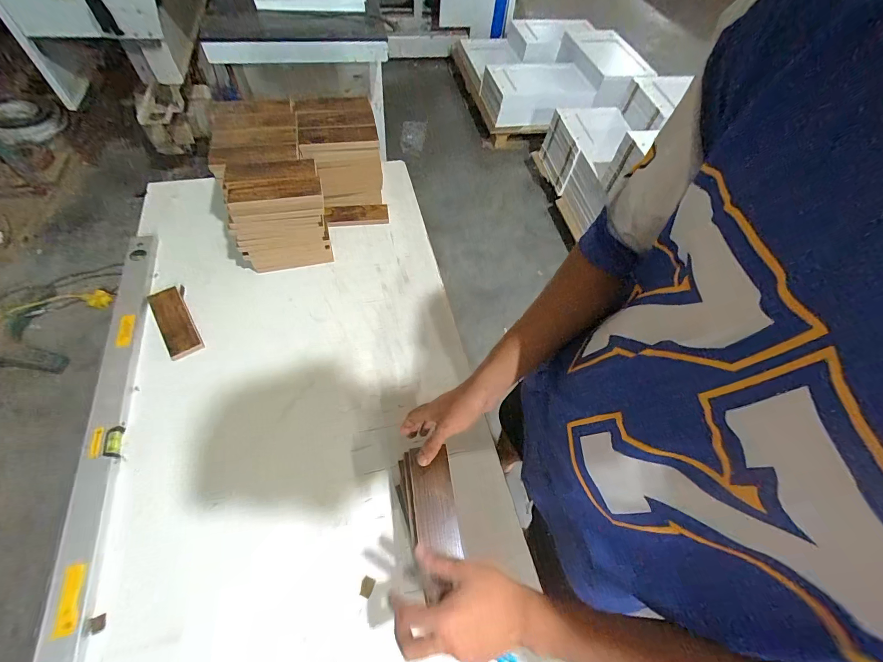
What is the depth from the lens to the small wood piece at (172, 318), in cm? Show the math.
Opposite edges: (163, 289), (188, 354)
Actual span parallel to the image plane ~ 14.5 cm
Span in pixels = sqrt((188 - 163)**2 + (354 - 289)**2) = 70 px
Focal length ~ 370 px
Depth = focal length * actual span / span in pixels = 370 * 14.5 / 70 = 76.6 cm
